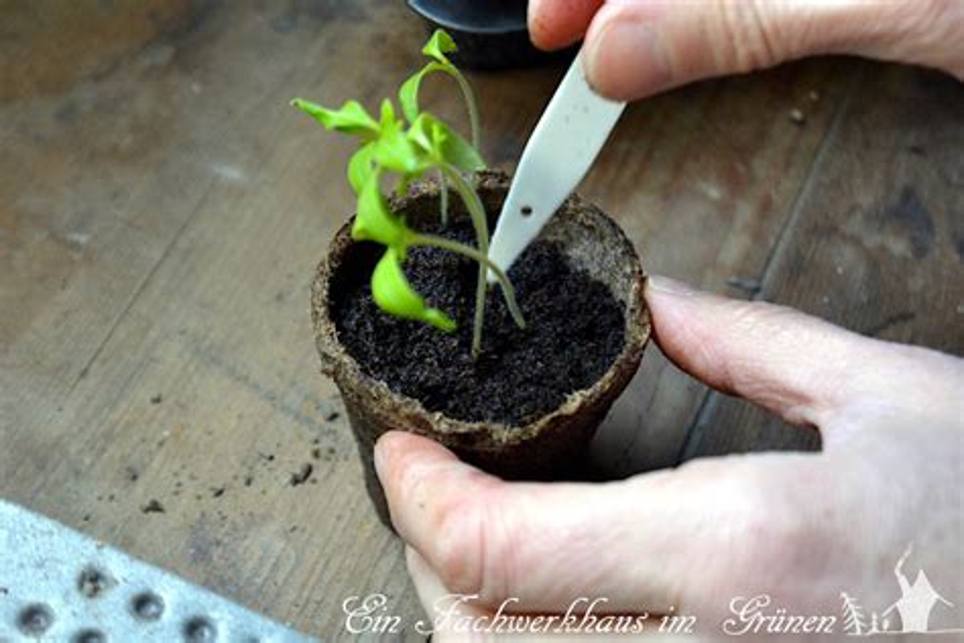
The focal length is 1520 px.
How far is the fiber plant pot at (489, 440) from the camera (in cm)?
27.1
